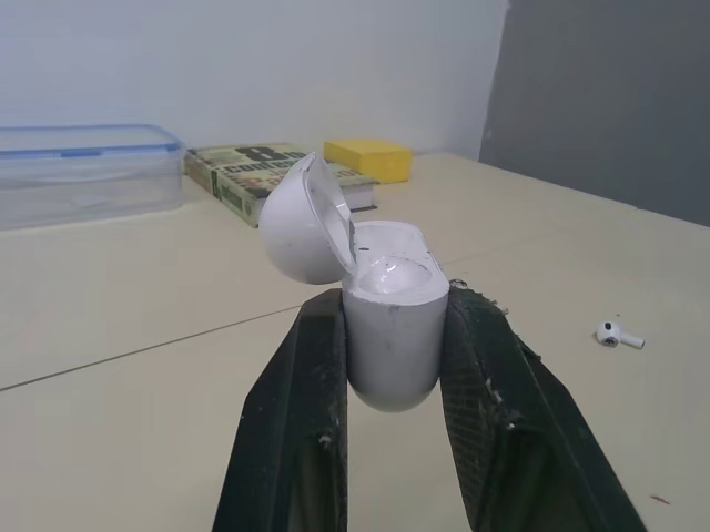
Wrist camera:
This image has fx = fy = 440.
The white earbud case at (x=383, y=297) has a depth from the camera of 3.0 inches.
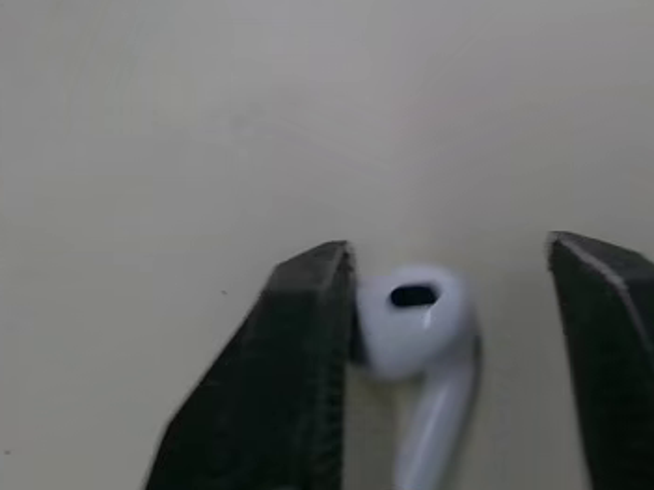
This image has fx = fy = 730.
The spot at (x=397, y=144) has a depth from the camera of 4.1 inches.
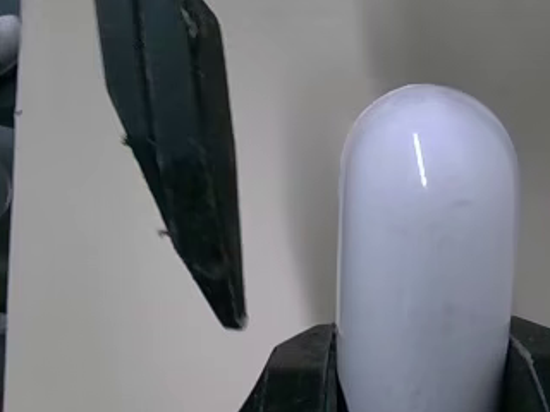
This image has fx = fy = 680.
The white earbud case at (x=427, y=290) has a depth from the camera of 2.8 inches.
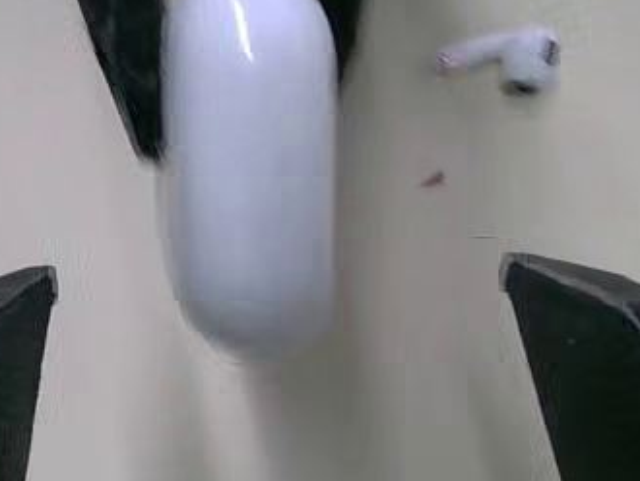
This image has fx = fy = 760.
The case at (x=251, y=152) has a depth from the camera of 3.4 inches.
